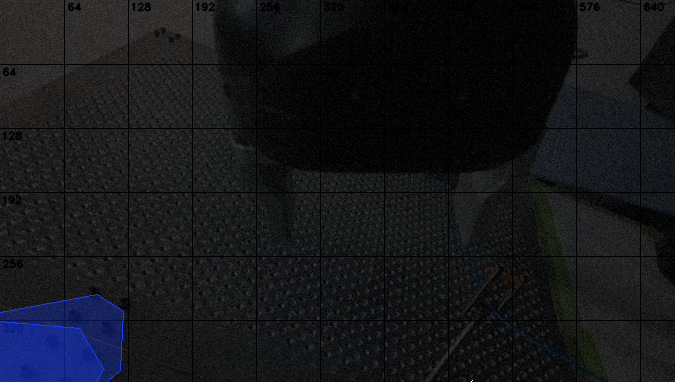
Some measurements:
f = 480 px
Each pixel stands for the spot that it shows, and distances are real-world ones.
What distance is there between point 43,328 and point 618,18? 1622 millimetres
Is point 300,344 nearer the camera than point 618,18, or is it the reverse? point 300,344
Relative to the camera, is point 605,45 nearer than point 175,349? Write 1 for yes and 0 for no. 0
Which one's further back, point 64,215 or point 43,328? point 64,215
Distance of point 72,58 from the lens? 1611 millimetres
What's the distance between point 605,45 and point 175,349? 1541 millimetres
